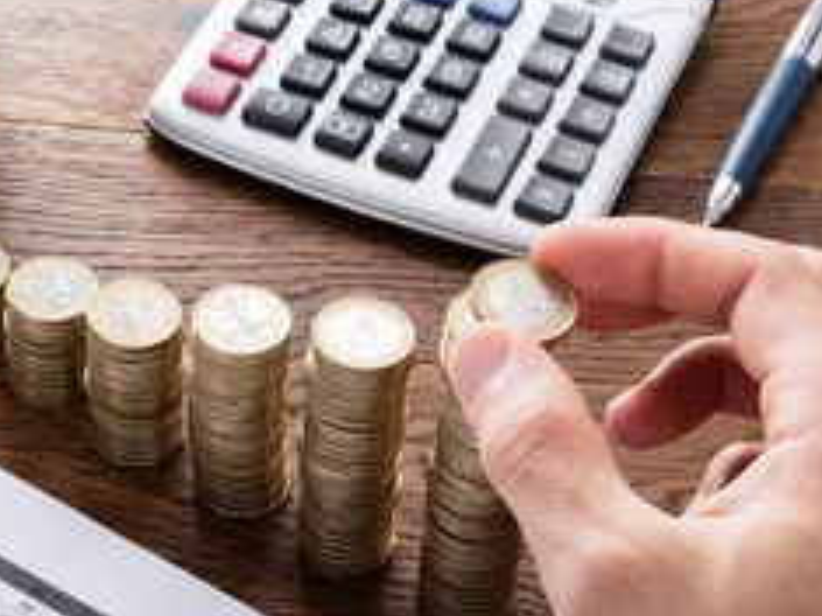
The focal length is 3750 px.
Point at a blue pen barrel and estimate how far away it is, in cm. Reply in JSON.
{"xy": [767, 117], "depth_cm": 100.2}
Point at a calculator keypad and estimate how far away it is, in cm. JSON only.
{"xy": [424, 75], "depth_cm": 99.7}
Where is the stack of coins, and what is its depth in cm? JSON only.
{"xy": [456, 463], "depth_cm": 85.4}
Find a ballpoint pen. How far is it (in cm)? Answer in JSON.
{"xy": [788, 85], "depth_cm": 101.0}
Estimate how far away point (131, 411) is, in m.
0.91
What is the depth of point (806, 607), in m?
0.80
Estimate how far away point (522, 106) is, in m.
0.99
